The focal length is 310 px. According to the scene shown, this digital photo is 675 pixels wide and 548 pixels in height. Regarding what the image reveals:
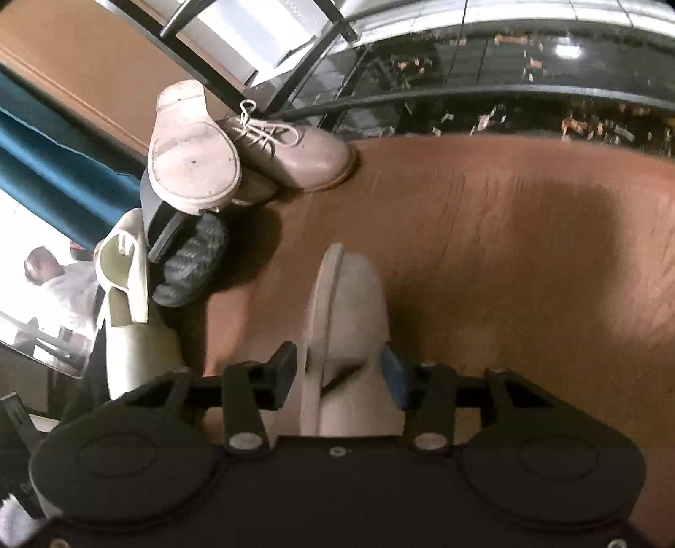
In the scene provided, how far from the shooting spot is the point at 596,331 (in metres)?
0.148

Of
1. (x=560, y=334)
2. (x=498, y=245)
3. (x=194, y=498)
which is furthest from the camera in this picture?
(x=498, y=245)

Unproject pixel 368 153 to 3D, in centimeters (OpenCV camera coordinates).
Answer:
(3.4, -13.4, 33.4)

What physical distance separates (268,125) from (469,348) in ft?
0.994

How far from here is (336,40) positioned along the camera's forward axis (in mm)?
507

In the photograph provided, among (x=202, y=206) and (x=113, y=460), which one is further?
(x=202, y=206)

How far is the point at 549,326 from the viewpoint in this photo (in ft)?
0.558

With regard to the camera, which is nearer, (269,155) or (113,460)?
(113,460)

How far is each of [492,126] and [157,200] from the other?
0.377m

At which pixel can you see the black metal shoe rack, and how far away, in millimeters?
(422,97), 253 millimeters

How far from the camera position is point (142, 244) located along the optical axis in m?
0.356

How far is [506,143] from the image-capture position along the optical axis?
237 millimetres

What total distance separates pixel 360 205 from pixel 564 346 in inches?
8.89

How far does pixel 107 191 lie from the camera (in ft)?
2.127

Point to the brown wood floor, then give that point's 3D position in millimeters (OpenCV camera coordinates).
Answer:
(506,218), at (130, -42, 216)

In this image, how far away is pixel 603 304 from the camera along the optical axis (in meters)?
0.151

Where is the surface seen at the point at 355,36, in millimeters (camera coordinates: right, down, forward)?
(34, -475, 497)

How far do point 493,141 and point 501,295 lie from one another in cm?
14.9

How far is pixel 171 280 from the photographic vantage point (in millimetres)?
320

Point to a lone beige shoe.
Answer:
[345, 294]
